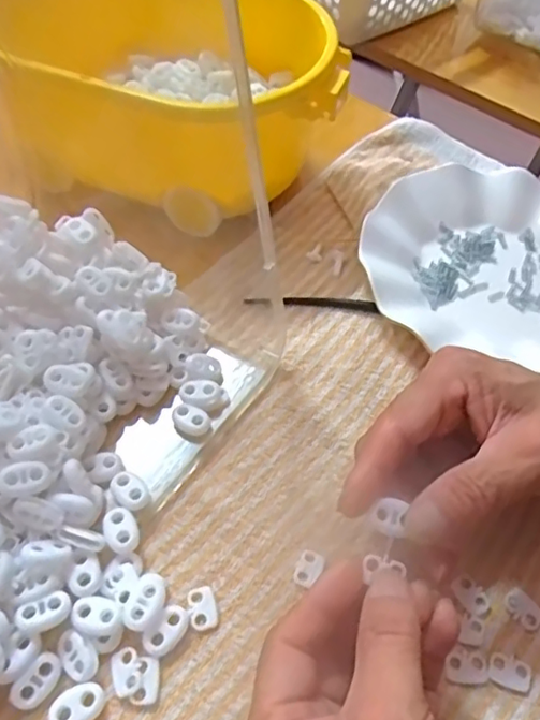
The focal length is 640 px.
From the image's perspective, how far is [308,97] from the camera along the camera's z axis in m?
0.372

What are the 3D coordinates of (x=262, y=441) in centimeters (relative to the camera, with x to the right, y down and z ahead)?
(-0.4, 4.4, 34.9)

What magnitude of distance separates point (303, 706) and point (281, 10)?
1.395ft

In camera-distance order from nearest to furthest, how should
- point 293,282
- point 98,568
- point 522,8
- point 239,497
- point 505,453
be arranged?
point 505,453 < point 98,568 < point 239,497 < point 293,282 < point 522,8

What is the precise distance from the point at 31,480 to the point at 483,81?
1.716ft

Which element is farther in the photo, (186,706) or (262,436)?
(262,436)

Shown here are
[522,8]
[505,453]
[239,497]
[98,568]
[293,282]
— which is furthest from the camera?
[522,8]

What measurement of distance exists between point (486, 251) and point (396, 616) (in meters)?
0.281

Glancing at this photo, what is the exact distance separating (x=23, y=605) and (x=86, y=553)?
3.3 centimetres

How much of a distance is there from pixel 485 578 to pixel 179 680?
0.486 feet

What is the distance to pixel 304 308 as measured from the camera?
0.401 m

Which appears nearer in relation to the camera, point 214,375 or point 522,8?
point 214,375

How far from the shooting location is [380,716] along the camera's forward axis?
20.4 centimetres

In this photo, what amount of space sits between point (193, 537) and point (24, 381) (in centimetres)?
11.4

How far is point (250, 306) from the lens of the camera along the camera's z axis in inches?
15.64

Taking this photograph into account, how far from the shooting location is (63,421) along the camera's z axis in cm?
31.0

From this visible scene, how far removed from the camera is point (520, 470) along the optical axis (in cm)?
25.4

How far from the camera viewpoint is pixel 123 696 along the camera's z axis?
27.4 cm

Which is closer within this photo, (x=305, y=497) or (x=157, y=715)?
(x=157, y=715)

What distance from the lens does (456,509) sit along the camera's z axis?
25.7 centimetres

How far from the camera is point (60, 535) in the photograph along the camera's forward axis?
11.62 inches

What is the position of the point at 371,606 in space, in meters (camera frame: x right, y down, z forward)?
(0.038, 0.093, 0.242)

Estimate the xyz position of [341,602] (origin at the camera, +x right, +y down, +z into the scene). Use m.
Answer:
(0.029, 0.096, 0.255)
